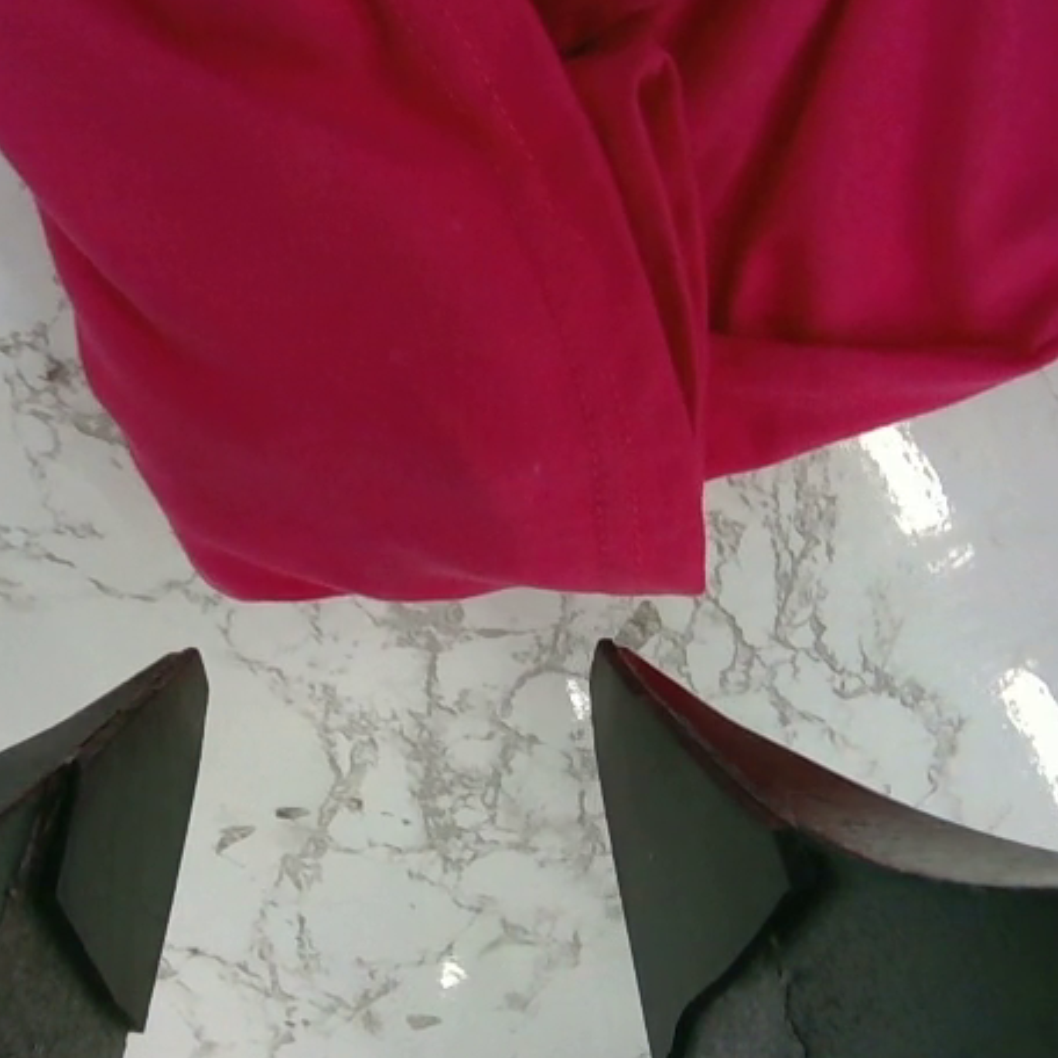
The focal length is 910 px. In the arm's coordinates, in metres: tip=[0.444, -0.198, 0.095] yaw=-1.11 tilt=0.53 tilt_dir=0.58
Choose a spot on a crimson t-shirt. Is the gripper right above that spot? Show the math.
Crimson t-shirt: pixel (414, 274)
Spot straight below the gripper: (408, 581)
Offset right in the picture ≈ 0.002 m
Offset up in the picture ≈ 0.059 m
Picture right, in the arm's axes = (cos(yaw), sin(yaw)) = (cos(-1.11), sin(-1.11)) = (0.445, -0.896)
Picture up, in the arm's axes = (-sin(yaw), cos(yaw)) = (0.896, 0.445)
Move = offset right × picture right + offset up × picture up = 0.002 × (0.445, -0.896) + 0.059 × (0.896, 0.445) = (0.054, 0.024) m
Goal = tip + move = (0.444, -0.198) + (0.054, 0.024) = (0.498, -0.174) m
Distance to move = √(0.054² + 0.024²) = 0.059 m
Lined up (within 0.02 m)? 0.059 ≥ 0.02, so no
